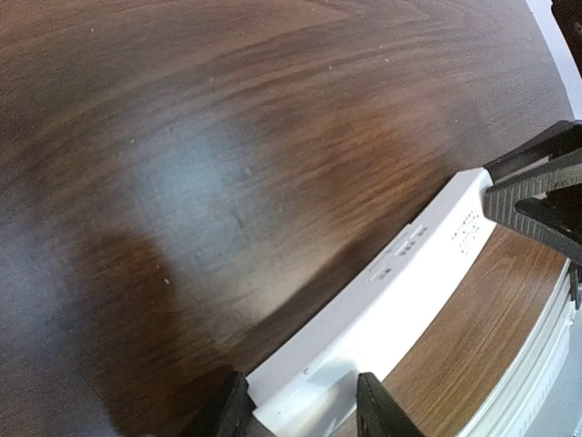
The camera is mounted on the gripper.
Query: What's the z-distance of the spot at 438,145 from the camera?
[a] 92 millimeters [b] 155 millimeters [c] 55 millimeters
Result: [b]
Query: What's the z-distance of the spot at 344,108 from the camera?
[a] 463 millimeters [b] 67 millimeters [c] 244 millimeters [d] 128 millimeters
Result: [d]
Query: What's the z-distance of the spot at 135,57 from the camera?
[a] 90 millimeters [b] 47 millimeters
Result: [a]
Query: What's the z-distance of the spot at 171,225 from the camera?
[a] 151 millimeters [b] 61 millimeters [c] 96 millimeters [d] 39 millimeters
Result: [c]
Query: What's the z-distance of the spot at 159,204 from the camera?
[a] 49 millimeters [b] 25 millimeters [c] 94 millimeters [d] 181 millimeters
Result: [c]
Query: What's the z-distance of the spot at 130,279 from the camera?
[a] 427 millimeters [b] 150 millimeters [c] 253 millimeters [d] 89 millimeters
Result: [d]
